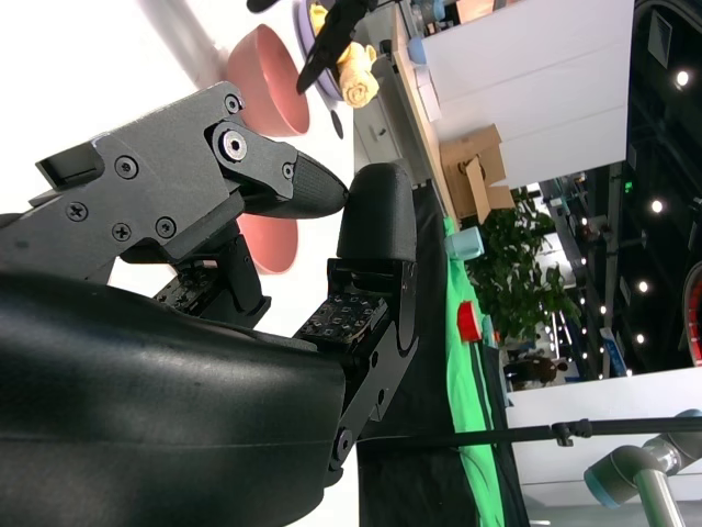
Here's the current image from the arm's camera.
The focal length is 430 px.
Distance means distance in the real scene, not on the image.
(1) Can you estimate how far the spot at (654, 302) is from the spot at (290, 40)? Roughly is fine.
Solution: 205 inches
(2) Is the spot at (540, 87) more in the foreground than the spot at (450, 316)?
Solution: no
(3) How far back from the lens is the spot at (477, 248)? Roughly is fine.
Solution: 44 inches
